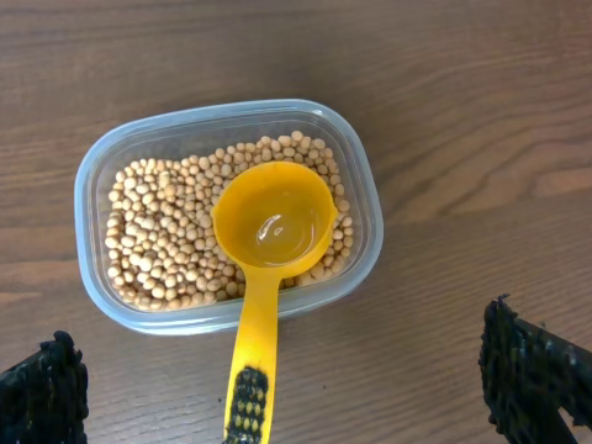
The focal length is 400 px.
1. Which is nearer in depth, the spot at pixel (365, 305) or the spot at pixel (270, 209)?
The spot at pixel (270, 209).
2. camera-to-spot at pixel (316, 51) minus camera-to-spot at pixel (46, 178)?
6.0 centimetres.
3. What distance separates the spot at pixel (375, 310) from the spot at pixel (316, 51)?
21.3 centimetres.
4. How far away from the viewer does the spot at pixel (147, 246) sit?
21.9 centimetres.
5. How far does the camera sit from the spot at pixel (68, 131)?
28.4 centimetres.
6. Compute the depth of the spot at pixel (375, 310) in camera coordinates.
28.2 centimetres.
